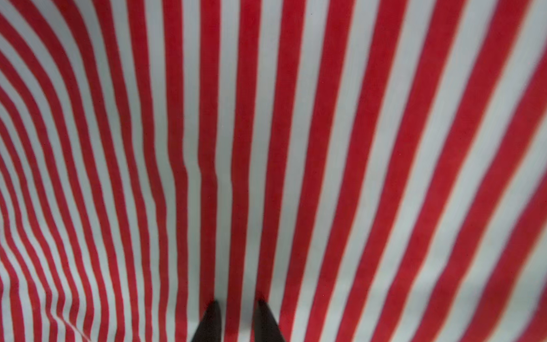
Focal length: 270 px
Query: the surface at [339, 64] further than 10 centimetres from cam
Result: no
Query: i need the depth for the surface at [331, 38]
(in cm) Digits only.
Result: 6.8
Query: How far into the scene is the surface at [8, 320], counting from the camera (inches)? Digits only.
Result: 5.4
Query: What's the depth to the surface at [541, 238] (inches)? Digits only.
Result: 3.1
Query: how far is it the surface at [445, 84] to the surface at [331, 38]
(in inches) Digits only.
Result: 1.1
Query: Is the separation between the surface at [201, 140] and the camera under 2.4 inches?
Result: no
